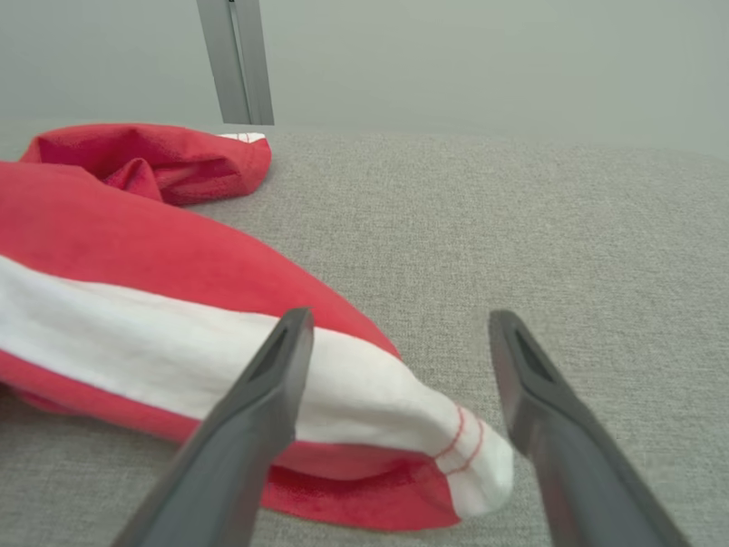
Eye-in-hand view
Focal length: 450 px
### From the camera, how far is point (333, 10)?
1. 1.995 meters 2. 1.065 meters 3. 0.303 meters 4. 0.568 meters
4. 0.568 meters

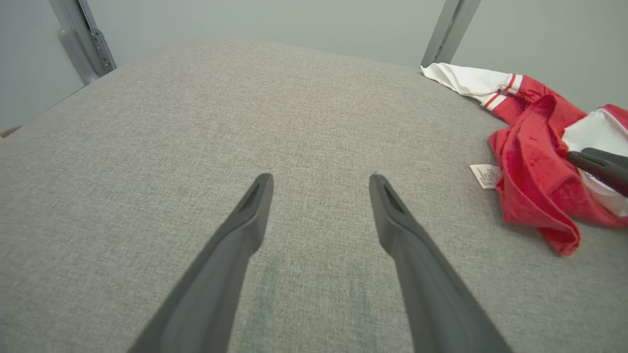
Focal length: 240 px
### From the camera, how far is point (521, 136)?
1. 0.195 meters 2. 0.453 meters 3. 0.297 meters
1. 0.195 meters

